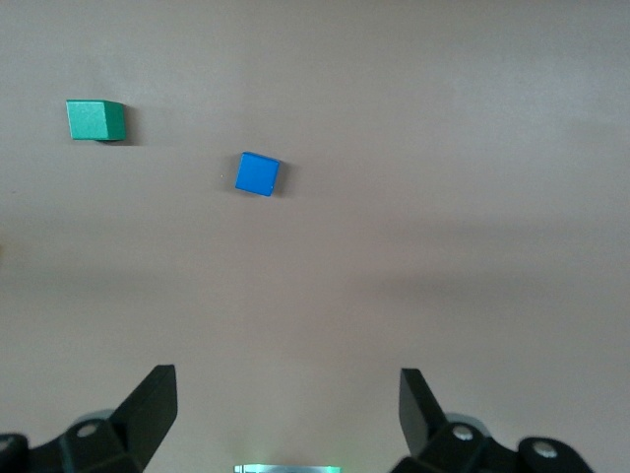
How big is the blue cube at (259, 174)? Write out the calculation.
True size ≈ 5.3 cm
Edge pixels: (238, 169), (277, 179)
Size in pixels = √((277 − 238)² + (179 − 169)²) = 40 px
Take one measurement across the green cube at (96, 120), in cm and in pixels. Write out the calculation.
True size ≈ 5.0 cm
Edge pixels: (96, 100), (96, 140)
Size in pixels = 140 − 100 = 40 px
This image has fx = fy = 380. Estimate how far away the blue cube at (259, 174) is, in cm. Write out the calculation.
Distance = focal length × true size ÷ size in pixels = 380 × 5.3 ÷ 40 = 50.4 cm
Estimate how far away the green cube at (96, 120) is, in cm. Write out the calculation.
Distance = focal length × true size ÷ size in pixels = 380 × 5.0 ÷ 40 = 47.5 cm
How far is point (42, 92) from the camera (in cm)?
51.8
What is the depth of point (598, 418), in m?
0.66
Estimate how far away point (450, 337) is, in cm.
62.0
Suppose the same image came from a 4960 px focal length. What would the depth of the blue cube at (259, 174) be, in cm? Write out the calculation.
Distance = focal length × true size ÷ size in pixels = 4960 × 5.3 ÷ 40 = 657.2 cm
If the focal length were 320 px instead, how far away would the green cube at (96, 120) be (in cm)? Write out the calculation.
Distance = focal length × true size ÷ size in pixels = 320 × 5.0 ÷ 40 = 40.0 cm
